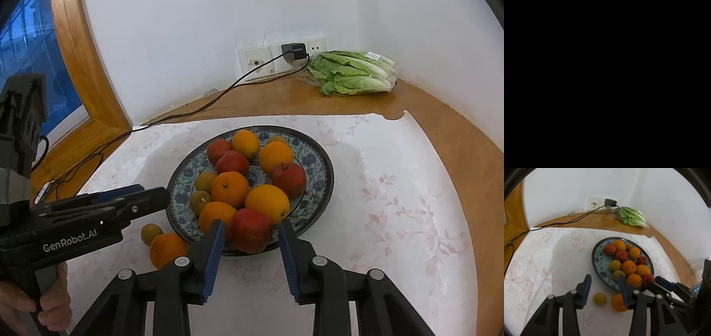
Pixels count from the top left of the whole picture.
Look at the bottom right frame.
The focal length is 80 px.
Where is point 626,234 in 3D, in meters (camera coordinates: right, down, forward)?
(0.091, -0.090, 0.310)

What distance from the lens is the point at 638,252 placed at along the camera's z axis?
0.660ft

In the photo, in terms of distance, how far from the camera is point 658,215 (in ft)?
1.449

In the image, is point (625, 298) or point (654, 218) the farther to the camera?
point (654, 218)

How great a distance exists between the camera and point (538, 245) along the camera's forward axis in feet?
0.585

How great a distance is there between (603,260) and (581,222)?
222 mm

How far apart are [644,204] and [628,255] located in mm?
560

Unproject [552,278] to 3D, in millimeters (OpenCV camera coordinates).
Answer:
(-109, 47, 137)

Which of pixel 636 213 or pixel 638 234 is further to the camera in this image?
pixel 636 213

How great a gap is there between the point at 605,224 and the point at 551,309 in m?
0.355

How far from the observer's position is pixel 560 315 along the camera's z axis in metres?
0.097

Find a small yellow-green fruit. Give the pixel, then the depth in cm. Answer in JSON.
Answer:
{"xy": [599, 298], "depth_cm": 12.1}

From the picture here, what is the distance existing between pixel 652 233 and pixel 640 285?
43.5 cm

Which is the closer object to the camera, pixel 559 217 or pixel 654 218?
pixel 559 217

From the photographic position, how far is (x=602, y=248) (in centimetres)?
21.2

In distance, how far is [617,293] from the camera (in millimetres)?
151

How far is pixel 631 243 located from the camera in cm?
24.9

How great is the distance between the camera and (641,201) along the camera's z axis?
482 mm
